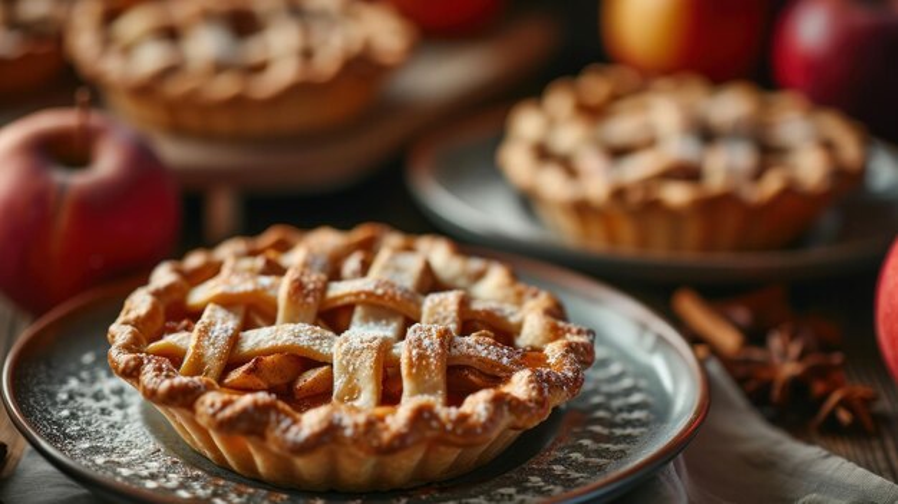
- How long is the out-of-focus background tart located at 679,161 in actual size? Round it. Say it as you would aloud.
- fourteen centimetres
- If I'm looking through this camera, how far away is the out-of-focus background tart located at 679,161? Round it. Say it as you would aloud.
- seventy-two centimetres
